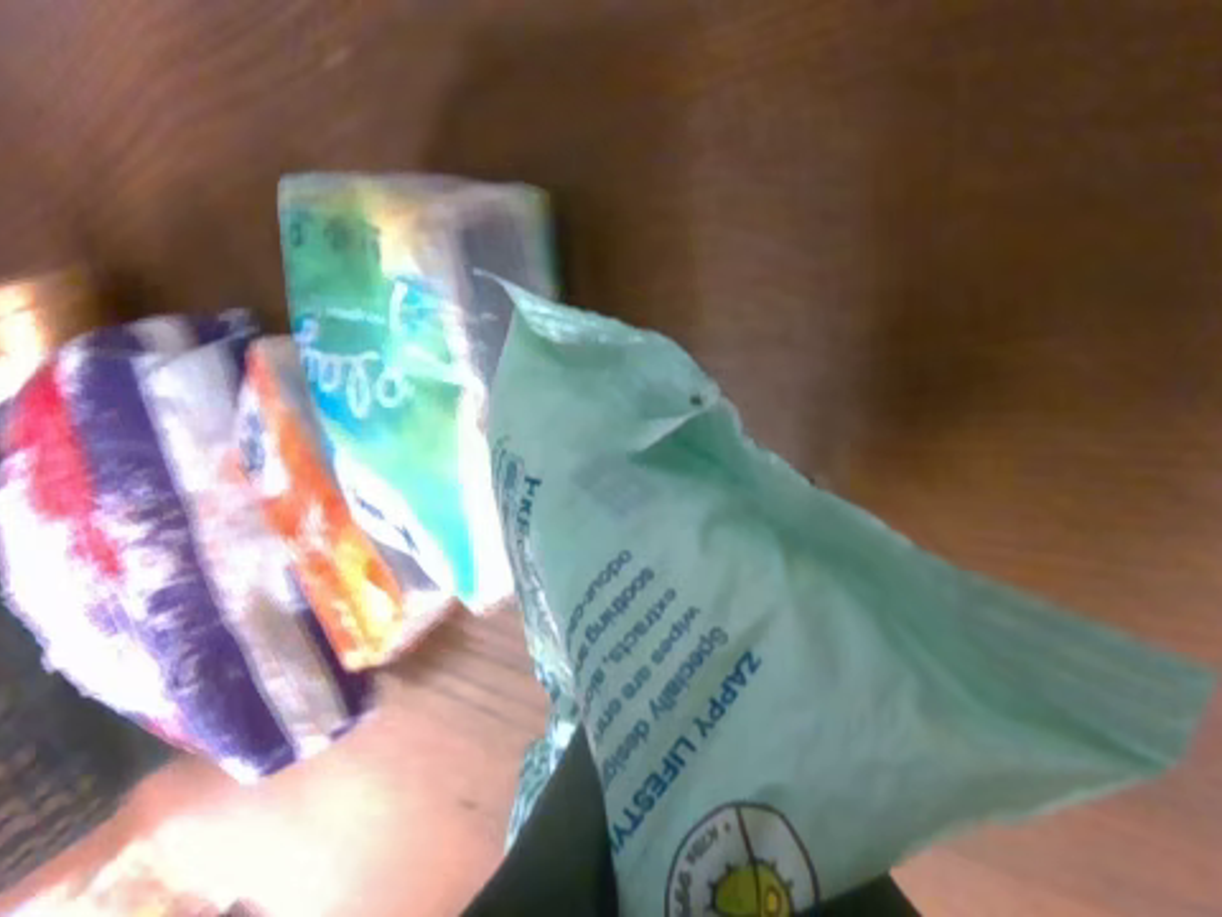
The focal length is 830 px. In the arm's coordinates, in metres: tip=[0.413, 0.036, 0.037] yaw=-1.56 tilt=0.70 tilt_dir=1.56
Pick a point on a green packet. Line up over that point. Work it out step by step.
Green packet: at (836, 701)
Going straight down, the gripper lands at: (860, 603)
Gap right in the picture ≈ 0.021 m, ignoring height (the point only appears left of the landing spot because of the viewpoint)
Gap up in the picture ≈ 0.024 m, ignoring height (the point only appears below the landing spot because of the viewpoint)
Picture right, in the arm's axes = (cos(yaw), sin(yaw)) = (cos(-1.56), sin(-1.56)) = (0.011, -1.000)
Picture up, in the arm's axes = (-sin(yaw), cos(yaw)) = (1.000, 0.011)
Move = gap right * picture right + gap up * picture up = 0.021 * (0.011, -1.000) + 0.024 * (1.000, 0.011) = (0.024, -0.021) m
Goal = tip + move = (0.413, 0.036) + (0.024, -0.021) = (0.437, 0.015) m
Length of the move = sqrt(0.024^2 + (-0.021)^2) = 0.032 m
Lined up to begin with (within 0.02 m)? 0.032 >= 0.02, so no
